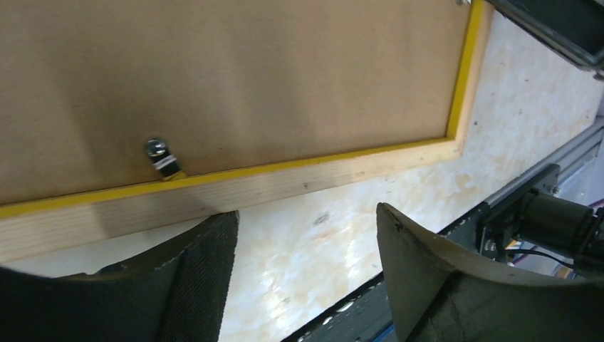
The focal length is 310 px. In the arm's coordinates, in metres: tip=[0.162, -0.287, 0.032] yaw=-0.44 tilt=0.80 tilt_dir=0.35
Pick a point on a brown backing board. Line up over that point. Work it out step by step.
Brown backing board: at (273, 81)
Going straight down, the gripper lands at: (288, 199)
Gap right in the picture: about -0.006 m
Gap up in the picture: about 0.059 m
Picture right, in the arm's axes = (cos(yaw), sin(yaw)) = (cos(-0.44), sin(-0.44)) = (0.905, -0.426)
Picture up, in the arm's axes = (-sin(yaw), cos(yaw)) = (0.426, 0.905)
Move = gap right * picture right + gap up * picture up = -0.006 * (0.905, -0.426) + 0.059 * (0.426, 0.905) = (0.020, 0.056) m
New position = tip + move = (0.162, -0.287) + (0.020, 0.056) = (0.182, -0.231) m
Length of the move = sqrt(0.020^2 + 0.056^2) = 0.059 m
Lined up before the move (within 0.02 m)? 0.059 >= 0.02, so no
